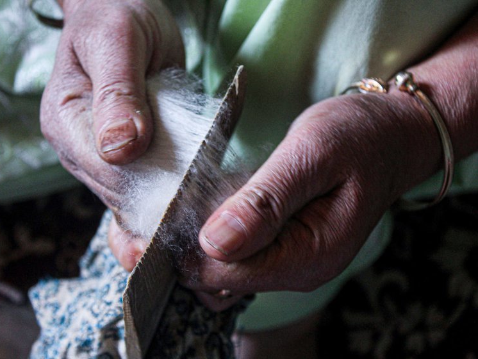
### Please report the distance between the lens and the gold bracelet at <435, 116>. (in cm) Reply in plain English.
In camera coordinates, the gold bracelet at <435, 116> has a depth of 31.0 cm.

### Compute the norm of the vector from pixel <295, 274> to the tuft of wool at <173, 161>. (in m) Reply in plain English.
Straight-line distance, pixel <295, 274> to the tuft of wool at <173, 161>: 0.070 m.

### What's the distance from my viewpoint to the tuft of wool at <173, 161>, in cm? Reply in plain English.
The z-distance from the camera to the tuft of wool at <173, 161> is 29.6 cm.

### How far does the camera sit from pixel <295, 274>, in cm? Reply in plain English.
Pixel <295, 274> lies at roughly 29.2 cm from the camera.

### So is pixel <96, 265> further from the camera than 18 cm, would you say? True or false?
true

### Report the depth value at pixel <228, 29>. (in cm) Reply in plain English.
The distance between the lens and pixel <228, 29> is 34.7 cm.

